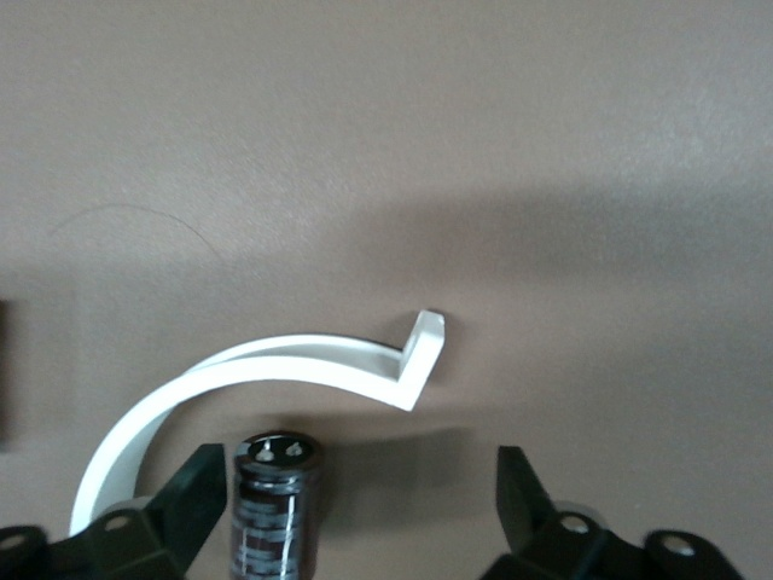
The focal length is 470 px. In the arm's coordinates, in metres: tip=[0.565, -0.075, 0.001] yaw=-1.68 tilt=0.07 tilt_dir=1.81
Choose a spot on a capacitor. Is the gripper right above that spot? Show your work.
Capacitor: at (274, 537)
Where the gripper would land: (363, 463)
Offset right in the image ≈ -0.023 m
Offset up in the image ≈ -0.008 m
Image right, in the arm's axes = (cos(yaw), sin(yaw)) = (cos(-1.68), sin(-1.68)) = (-0.109, -0.994)
Image up, in the arm's axes = (-sin(yaw), cos(yaw)) = (0.994, -0.109)
Move = offset right × image right + offset up × image up = -0.023 × (-0.109, -0.994) + (-0.008) × (0.994, -0.109) = (-0.005, 0.024) m
Target = tip + move = (0.565, -0.075) + (-0.005, 0.024) = (0.560, -0.051) m
Length of the move = √((-0.005)² + 0.024²) = 0.025 m
Lined up (within 0.02 m)? 0.025 ≥ 0.02, so no
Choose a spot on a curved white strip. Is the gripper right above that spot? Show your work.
Curved white strip: at (382, 373)
Where the gripper would land: (363, 463)
Offset right in the image ≈ 0.010 m
Offset up in the image ≈ 0.040 m
Image right, in the arm's axes = (cos(yaw), sin(yaw)) = (cos(-1.68), sin(-1.68)) = (-0.109, -0.994)
Image up, in the arm's axes = (-sin(yaw), cos(yaw)) = (0.994, -0.109)
Move = offset right × image right + offset up × image up = 0.010 × (-0.109, -0.994) + 0.040 × (0.994, -0.109) = (0.039, -0.014) m
Target = tip + move = (0.565, -0.075) + (0.039, -0.014) = (0.604, -0.089) m
Length of the move = √(0.039² + (-0.014)²) = 0.041 m
Lined up (within 0.02 m)? 0.041 ≥ 0.02, so no
